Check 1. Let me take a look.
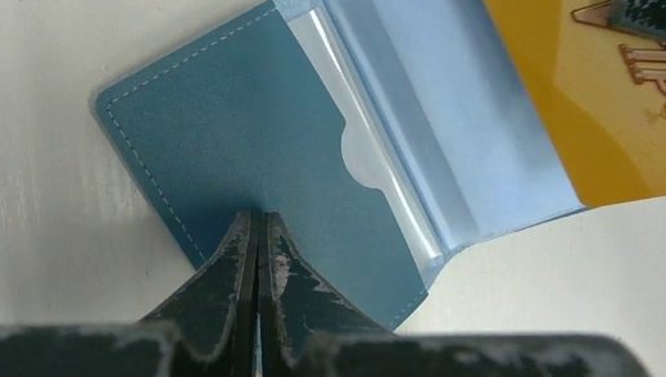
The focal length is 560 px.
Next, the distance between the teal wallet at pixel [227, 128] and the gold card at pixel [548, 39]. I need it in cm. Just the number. 8.3
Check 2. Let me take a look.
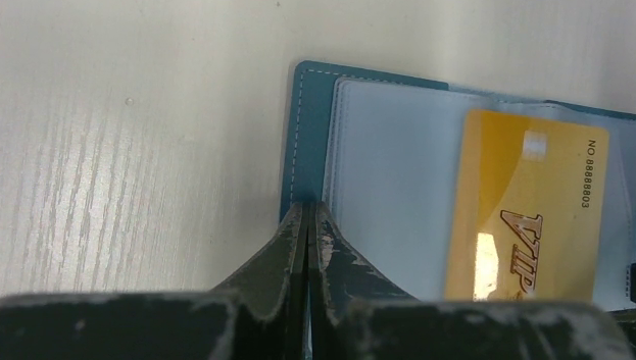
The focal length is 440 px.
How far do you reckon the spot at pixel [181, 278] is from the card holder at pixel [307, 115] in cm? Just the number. 6.8
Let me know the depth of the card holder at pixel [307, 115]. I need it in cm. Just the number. 14.9
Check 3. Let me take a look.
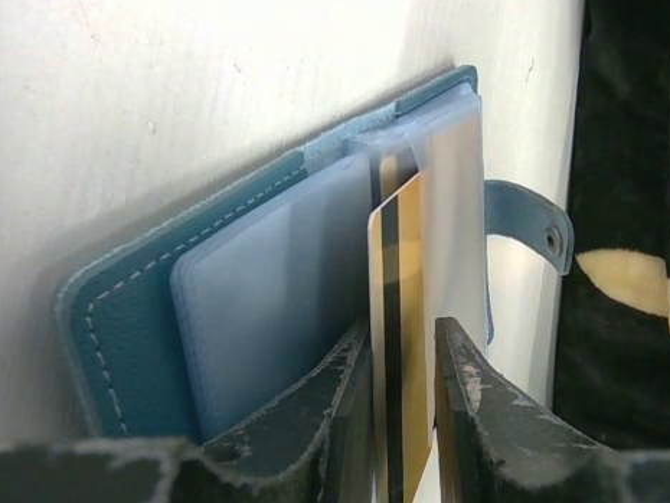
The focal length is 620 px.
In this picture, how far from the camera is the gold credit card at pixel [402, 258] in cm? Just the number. 13.9
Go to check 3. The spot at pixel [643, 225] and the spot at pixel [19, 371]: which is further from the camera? spot at pixel [643, 225]
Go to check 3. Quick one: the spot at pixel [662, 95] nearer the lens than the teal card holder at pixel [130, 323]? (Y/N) N.
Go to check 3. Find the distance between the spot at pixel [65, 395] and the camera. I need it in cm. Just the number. 8.7
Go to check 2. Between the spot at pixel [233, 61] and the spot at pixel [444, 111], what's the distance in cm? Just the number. 7.6
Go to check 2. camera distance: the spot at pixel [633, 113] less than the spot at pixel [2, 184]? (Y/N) N.
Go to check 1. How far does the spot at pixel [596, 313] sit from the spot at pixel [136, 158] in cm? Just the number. 20.0
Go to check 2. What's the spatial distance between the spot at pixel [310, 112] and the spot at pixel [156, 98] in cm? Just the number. 5.1
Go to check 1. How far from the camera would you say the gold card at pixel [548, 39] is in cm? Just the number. 13.7
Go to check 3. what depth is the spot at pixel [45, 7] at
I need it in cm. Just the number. 8.0
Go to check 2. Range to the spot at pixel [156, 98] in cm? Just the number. 14.0
